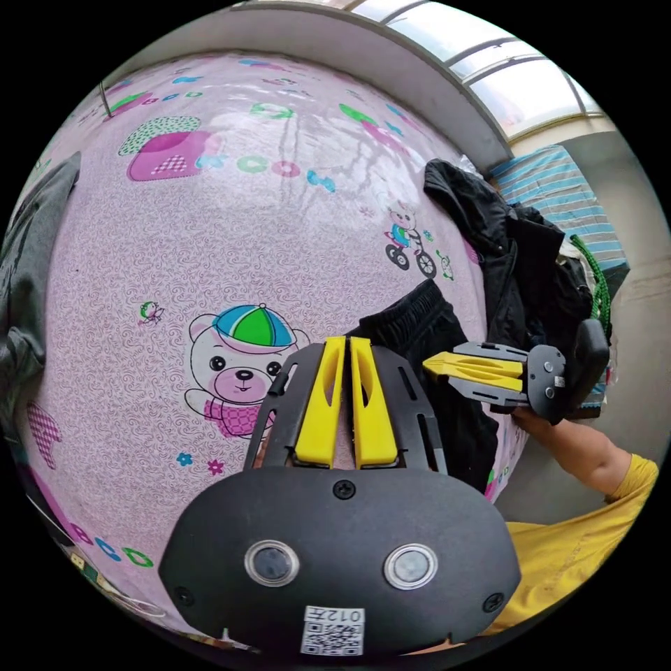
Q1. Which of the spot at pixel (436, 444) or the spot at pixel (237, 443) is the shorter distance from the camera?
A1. The spot at pixel (436, 444)

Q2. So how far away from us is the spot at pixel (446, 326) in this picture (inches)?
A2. ~8.8 in

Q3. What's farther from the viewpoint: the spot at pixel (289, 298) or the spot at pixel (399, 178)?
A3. The spot at pixel (399, 178)

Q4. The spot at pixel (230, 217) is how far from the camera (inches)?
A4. ~6.1 in

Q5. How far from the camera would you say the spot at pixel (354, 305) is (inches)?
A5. ~8.3 in

